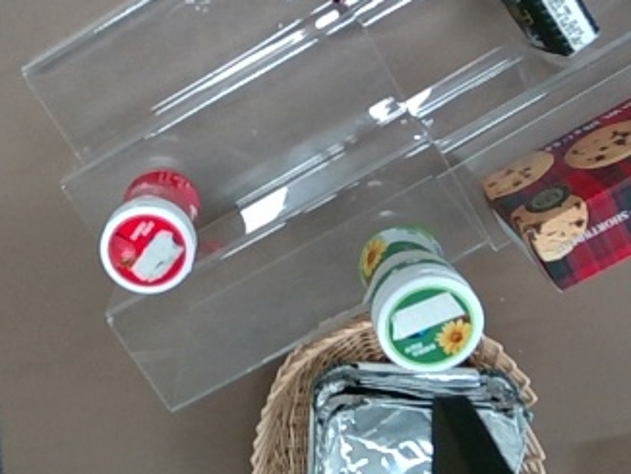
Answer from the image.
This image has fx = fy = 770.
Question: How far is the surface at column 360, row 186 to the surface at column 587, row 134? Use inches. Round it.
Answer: 6 inches or so.

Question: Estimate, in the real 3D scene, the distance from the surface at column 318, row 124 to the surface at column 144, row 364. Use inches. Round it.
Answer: ~8 inches

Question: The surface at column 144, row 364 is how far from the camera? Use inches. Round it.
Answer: I'd estimate 20 inches.

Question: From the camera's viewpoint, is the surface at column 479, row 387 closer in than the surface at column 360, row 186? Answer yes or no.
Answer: No

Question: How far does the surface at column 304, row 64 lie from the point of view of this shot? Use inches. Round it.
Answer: 22 inches from the camera.

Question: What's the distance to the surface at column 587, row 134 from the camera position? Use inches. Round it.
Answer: Depth: 19 inches.

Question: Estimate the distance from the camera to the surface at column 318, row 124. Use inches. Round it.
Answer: Its depth is about 22 inches.

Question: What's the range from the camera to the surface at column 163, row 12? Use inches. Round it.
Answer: The surface at column 163, row 12 sits about 21 inches away.

